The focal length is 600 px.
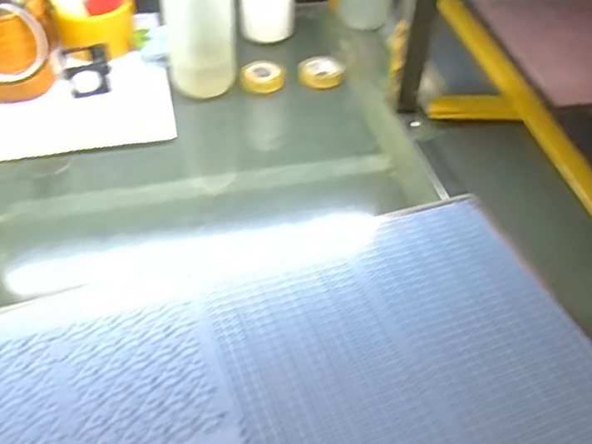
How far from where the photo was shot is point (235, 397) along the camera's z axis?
17.17 inches

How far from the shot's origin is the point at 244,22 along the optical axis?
2.560 feet

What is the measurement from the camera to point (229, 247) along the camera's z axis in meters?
0.544

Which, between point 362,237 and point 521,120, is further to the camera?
point 521,120

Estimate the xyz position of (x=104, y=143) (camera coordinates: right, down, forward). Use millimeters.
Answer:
(-203, -83, 638)

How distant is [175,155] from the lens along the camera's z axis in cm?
70.6

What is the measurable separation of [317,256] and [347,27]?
1.428 feet

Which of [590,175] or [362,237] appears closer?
[362,237]

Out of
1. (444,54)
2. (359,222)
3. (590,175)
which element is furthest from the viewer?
(444,54)

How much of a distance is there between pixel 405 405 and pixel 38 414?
0.260 m

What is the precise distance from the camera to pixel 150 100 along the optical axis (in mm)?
695

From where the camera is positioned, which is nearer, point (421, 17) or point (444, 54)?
point (421, 17)

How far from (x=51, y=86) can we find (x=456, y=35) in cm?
53.3

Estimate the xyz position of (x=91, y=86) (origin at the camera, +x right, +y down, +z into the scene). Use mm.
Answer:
(-234, -155, 690)

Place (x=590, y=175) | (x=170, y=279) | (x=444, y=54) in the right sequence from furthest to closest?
1. (x=444, y=54)
2. (x=590, y=175)
3. (x=170, y=279)

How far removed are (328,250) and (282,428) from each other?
0.175 meters

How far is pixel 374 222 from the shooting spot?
0.573 metres

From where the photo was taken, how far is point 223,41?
67.5 cm

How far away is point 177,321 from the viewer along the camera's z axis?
0.482 m

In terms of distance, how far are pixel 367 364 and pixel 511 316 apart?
0.132 metres

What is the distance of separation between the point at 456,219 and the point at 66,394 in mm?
378

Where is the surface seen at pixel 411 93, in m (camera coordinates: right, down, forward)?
(0.134, -0.149, 0.697)

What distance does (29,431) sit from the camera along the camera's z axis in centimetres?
41.1
